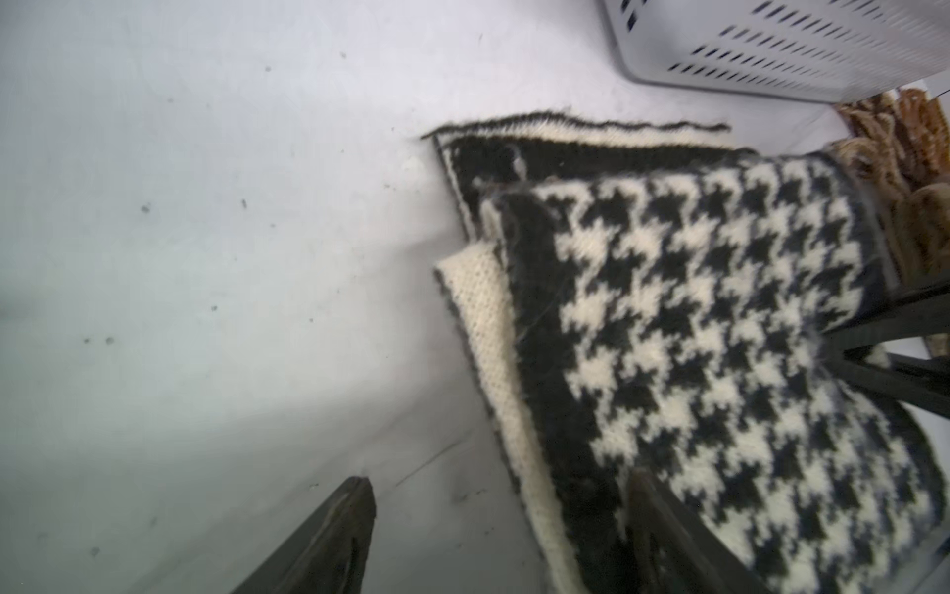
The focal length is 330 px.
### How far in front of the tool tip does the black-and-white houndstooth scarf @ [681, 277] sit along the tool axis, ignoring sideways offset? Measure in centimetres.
4.9 cm ahead.

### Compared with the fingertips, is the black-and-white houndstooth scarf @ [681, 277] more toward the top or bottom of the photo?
The black-and-white houndstooth scarf @ [681, 277] is nearer the top of the photo than the fingertips.

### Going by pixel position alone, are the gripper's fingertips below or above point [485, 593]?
The gripper's fingertips appear above point [485, 593] in the photo.

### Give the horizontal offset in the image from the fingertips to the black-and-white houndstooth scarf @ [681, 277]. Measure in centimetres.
Best guess: 7.3 cm right.

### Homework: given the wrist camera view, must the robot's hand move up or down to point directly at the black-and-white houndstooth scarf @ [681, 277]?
Direction: up.

